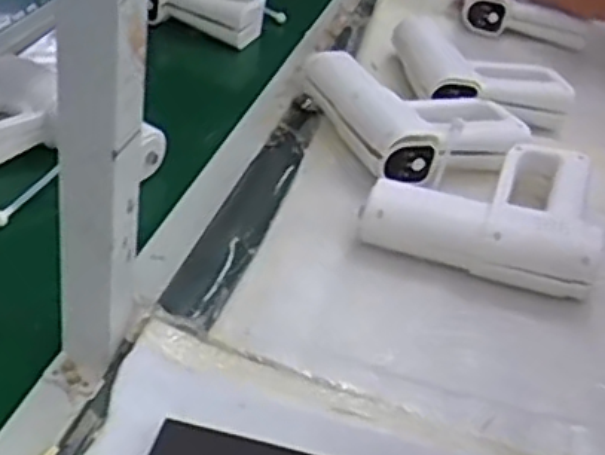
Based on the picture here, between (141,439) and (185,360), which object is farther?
(185,360)

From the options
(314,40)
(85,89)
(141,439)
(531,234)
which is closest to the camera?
(85,89)

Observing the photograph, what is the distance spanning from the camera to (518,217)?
2.524ft

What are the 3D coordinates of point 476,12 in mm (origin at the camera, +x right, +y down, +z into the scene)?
(269, -333, 1333)

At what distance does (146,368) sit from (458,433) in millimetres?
230

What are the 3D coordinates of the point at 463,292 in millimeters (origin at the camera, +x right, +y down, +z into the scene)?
(138, 56, 735)

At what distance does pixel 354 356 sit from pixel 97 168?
0.272 meters

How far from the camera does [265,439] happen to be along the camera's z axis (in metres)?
0.580

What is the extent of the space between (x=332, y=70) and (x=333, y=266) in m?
0.319

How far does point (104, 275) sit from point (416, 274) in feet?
0.969

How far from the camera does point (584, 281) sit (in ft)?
2.439

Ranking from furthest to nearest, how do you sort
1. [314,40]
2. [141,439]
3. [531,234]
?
[314,40] → [531,234] → [141,439]

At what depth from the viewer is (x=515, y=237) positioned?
75.8cm

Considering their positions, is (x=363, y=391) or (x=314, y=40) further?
(x=314, y=40)

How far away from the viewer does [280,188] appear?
2.800 ft

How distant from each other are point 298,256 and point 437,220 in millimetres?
130

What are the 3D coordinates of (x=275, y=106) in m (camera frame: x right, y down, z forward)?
(-0.033, -0.146, 1.016)

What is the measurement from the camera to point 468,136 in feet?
3.008

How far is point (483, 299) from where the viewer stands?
729 millimetres

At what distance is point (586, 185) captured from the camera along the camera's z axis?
0.901 meters

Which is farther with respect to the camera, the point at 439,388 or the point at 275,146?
the point at 275,146

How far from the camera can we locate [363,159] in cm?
89.9

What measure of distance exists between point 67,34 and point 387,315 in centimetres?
35.2
